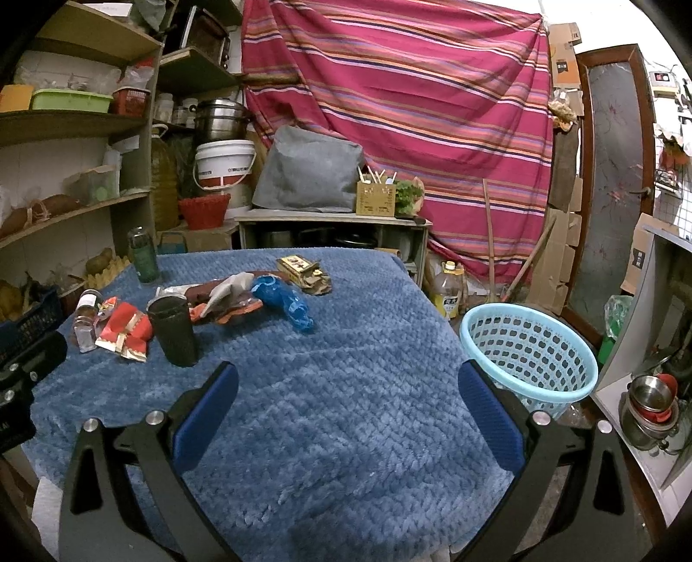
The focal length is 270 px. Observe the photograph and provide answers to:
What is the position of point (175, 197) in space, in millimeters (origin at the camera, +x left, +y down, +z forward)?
(792, -400, 996)

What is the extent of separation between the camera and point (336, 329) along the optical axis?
0.37 m

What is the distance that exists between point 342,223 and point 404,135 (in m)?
0.60

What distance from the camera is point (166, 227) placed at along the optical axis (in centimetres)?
94.9

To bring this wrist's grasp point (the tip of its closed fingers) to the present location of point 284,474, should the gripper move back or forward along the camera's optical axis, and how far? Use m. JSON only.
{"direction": "forward", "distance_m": 0.035}

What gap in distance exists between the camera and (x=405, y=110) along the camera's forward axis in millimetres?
1142

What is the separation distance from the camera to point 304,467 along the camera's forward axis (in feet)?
0.57

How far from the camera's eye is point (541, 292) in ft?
4.95

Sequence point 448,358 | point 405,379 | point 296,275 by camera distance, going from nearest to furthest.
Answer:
point 405,379, point 448,358, point 296,275

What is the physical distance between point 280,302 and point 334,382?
150 millimetres

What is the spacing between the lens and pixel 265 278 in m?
0.37

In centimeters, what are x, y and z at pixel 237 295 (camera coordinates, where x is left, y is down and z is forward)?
(14.3, 1.5, 32.8)

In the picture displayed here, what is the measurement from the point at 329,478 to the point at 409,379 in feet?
0.48

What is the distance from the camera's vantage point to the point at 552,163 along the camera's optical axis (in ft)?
4.08

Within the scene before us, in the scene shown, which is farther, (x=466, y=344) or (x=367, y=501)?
(x=466, y=344)

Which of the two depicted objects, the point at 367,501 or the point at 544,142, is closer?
the point at 367,501

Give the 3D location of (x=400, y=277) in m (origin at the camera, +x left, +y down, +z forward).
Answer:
(-0.110, -0.014, 0.548)

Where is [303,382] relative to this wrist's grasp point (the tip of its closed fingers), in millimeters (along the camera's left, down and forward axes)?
(47, 67, 137)

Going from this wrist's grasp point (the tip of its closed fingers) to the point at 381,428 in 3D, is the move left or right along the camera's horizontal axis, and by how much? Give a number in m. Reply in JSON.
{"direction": "right", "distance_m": 0.030}

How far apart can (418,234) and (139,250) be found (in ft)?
3.08

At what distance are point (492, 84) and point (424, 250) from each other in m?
1.12

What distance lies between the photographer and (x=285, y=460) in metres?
0.18

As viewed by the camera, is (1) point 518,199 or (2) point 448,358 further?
(1) point 518,199

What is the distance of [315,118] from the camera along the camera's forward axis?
1.14m

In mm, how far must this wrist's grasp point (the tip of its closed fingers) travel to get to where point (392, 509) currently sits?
129

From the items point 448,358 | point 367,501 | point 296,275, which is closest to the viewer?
point 367,501

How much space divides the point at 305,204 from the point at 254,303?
2.637 feet
